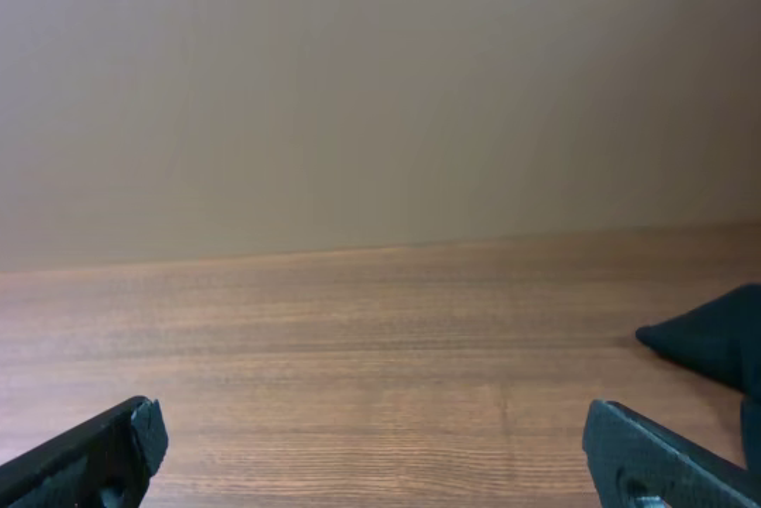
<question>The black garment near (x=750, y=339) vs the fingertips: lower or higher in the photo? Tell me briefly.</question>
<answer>In the photo, the black garment near (x=750, y=339) appears higher than the fingertips.</answer>
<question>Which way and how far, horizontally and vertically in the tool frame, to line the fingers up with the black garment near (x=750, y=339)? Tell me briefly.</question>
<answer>Shift 0.293 m right and 0.138 m down.</answer>
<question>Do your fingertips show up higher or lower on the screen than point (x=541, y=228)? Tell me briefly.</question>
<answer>In the image, the fingertips appear lower than point (x=541, y=228).</answer>
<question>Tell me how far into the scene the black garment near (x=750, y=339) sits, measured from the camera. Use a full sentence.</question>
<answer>The image puts the black garment near (x=750, y=339) at a depth of 0.354 m.</answer>
